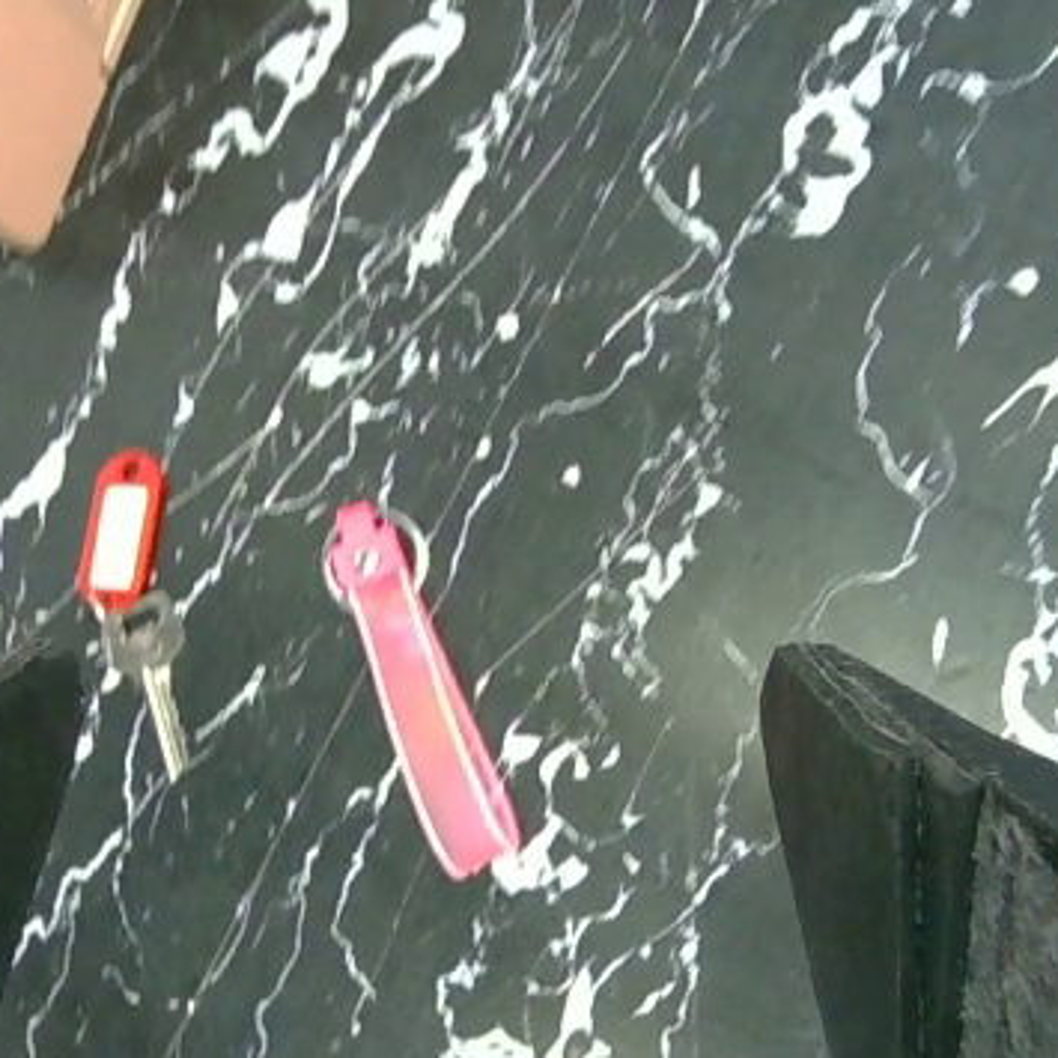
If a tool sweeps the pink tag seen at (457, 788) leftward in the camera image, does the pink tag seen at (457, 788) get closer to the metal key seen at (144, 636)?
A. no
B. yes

B

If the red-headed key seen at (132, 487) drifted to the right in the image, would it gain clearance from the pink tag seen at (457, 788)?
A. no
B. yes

A

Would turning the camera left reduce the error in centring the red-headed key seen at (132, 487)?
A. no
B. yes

B

